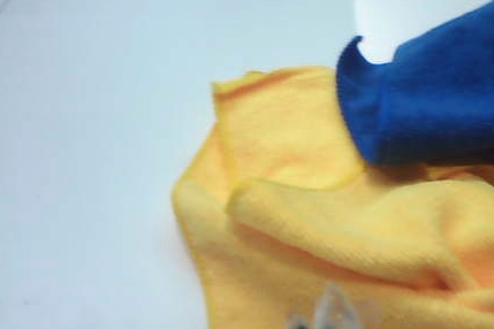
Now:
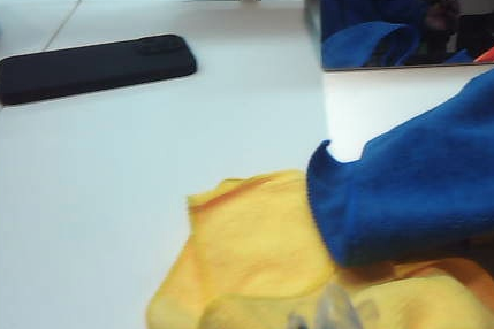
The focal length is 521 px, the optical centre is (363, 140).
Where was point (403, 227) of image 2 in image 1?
[441, 127]
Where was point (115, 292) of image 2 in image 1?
[137, 176]
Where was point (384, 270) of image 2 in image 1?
[416, 171]
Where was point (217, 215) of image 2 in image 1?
[242, 106]
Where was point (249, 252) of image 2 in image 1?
[275, 145]
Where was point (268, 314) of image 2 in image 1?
[298, 202]
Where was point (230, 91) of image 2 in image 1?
out of view
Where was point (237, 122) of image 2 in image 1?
[262, 17]
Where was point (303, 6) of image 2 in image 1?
out of view
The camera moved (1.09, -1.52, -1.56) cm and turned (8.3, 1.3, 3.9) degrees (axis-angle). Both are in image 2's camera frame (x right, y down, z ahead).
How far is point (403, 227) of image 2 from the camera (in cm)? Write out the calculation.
In image 1: (441, 127)
Lens distortion: small
Corrected for the turn = (441, 127) rotated by (-8.3, -1.3, -3.9) degrees = (431, 198)
Disparity in y = 198 - 227 = -29 px
Pixels from centre = 198 - 140 = 58 px
Depth = (focal length * move down - pixels from centre * move ahead) / disparity = (521 * (-1.52) - 58 * (-1.56)) / (-29) = (-791.92 - (-90.48)) / (-29) = -701.44 / (-29) = 24.2 cm
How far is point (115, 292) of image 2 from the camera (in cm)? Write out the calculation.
In image 1: (137, 176)
Lens distortion: small
Corrected for the turn = (137, 176) rotated by (-8.3, -1.3, -3.9) degrees = (123, 270)
Disparity in y = 270 - 292 = -22 px
Pixels from centre = 270 - 140 = 130 px
Depth = (focal length * move down - pixels from centre * move ahead) / disparity = (521 * (-1.52) - 130 * (-1.56)) / (-22) = (-791.92 - (-202.8)) / (-22) = -589.12 / (-22) = 26.8 cm
